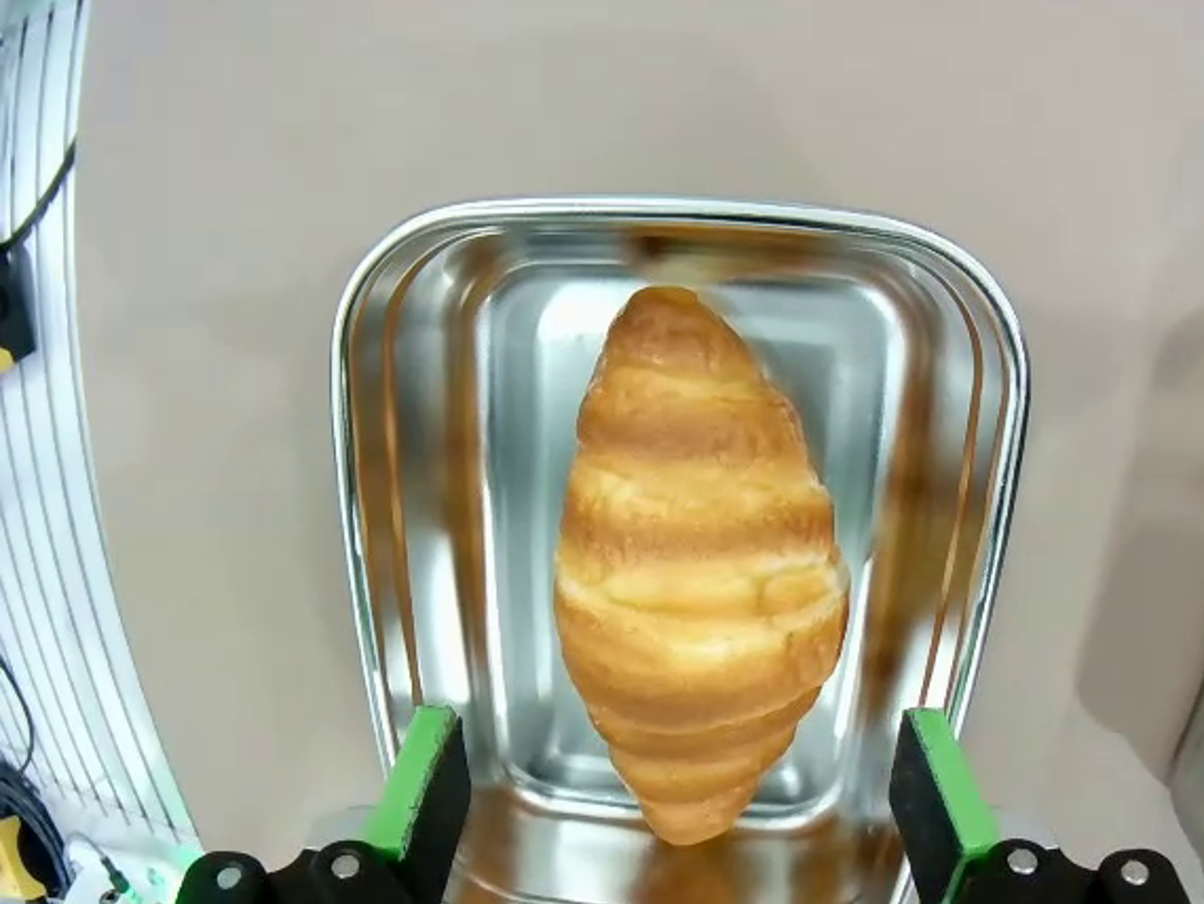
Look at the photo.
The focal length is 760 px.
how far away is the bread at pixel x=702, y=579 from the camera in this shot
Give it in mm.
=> 152 mm.
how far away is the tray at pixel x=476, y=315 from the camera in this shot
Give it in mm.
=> 175 mm.
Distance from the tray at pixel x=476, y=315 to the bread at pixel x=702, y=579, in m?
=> Roughly 0.084 m in a straight line.
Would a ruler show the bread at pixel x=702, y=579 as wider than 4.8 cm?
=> yep
